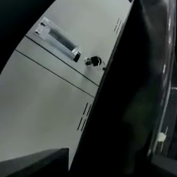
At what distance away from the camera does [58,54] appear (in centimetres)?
23.3

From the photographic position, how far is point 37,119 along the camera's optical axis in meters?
0.209

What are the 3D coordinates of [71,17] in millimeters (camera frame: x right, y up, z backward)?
(-37, 152, -249)

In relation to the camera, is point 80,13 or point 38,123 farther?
point 80,13

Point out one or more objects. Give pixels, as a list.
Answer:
- seat panel [138, 87]

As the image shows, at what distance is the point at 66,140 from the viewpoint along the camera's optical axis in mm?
245

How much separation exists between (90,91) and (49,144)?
0.140 metres

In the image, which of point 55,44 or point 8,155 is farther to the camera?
point 55,44

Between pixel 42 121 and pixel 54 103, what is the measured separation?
39 mm

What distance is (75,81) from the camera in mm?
259

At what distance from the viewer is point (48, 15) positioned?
0.710 feet

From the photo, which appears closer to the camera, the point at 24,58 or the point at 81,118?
the point at 24,58

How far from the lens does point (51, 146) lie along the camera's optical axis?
0.736 feet

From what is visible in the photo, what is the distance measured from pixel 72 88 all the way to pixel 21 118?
11.2cm

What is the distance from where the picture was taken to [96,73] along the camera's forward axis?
0.969ft

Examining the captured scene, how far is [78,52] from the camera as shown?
262 mm

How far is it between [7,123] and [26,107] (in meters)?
0.040

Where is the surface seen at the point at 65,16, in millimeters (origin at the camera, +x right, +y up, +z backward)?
(-48, 149, -241)
